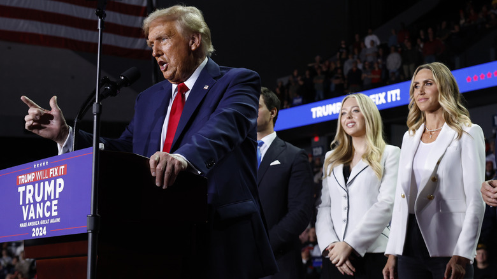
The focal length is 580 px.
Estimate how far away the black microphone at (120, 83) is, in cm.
214.2
